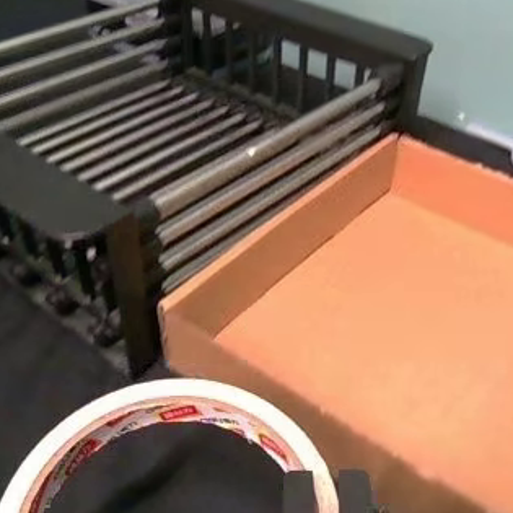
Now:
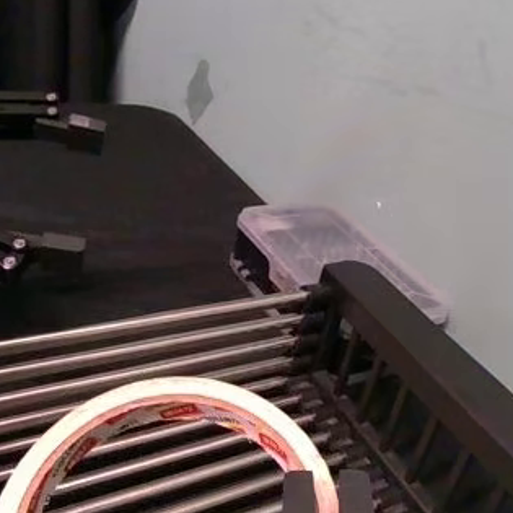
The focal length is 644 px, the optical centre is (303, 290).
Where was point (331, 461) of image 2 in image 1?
[220, 112]
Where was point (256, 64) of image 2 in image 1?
out of view
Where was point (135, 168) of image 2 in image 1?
out of view
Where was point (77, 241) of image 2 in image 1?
out of view
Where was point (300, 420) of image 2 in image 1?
[189, 99]
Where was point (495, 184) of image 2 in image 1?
out of view
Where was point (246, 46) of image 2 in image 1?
out of view
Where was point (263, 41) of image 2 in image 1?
out of view
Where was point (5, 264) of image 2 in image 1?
out of view
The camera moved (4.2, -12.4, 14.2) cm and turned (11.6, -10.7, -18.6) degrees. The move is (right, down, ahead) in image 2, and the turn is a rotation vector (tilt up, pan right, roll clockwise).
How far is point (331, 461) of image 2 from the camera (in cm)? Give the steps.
Match in image 1: (220, 112)
Lens distortion: small
Without the rotation = (220, 112) rotated by (-11.6, 10.7, 18.6) degrees = (378, 247)
Parallax in y = 247 - 461 = -214 px
Pixels from centre = 247 - 290 = -43 px
Depth = (focal length * move down - pixels from centre * move ahead) / parallax = (644 * (-12.4) - (-43) * 14.2) / (-214) = (-7985.6 - (-610.6)) / (-214) = -7375 / (-214) = 34.5 cm
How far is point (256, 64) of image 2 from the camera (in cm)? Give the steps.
Match in image 1: out of view, so can't triangulate
Estimated depth ~ 63.1 cm
